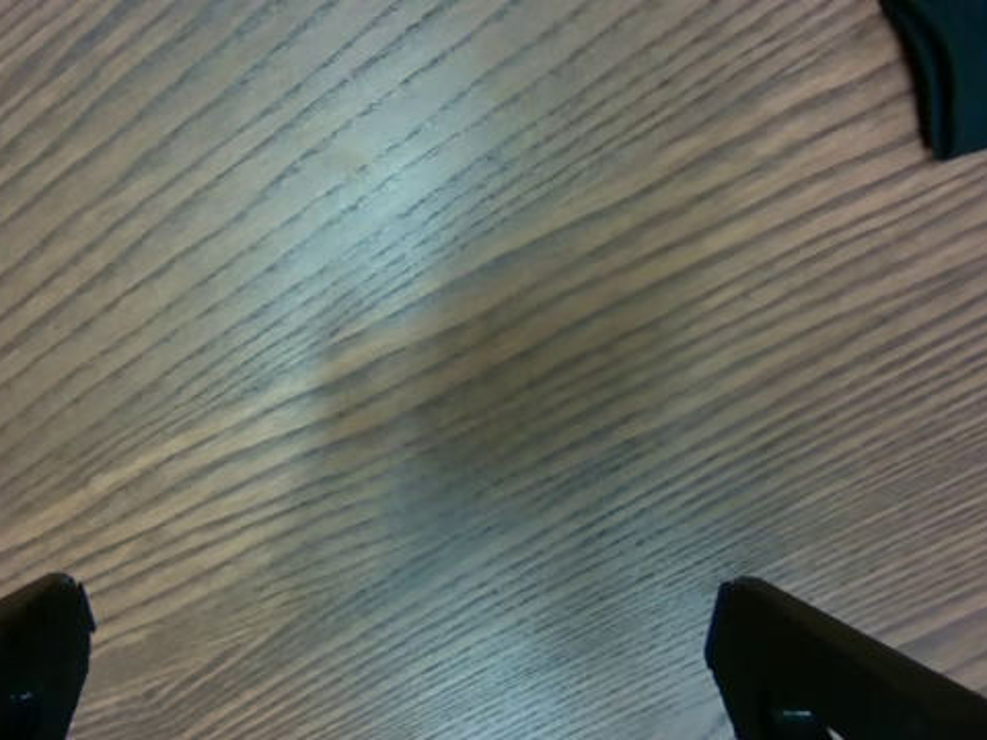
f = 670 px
- Identify whether the fabric near <983, 44> is left or right of the gripper in the image.
- right
- I need the approach-axis distance from the fingertips to the fabric near <983, 44>. (in millimetres) Roughly is fine.
- roughly 119 millimetres
- Looking at the wrist camera feed, what's the up/down separation between the fabric near <983, 44> and the gripper's pointing line? (in millimetres) Roughly is fine.
- 76 millimetres up
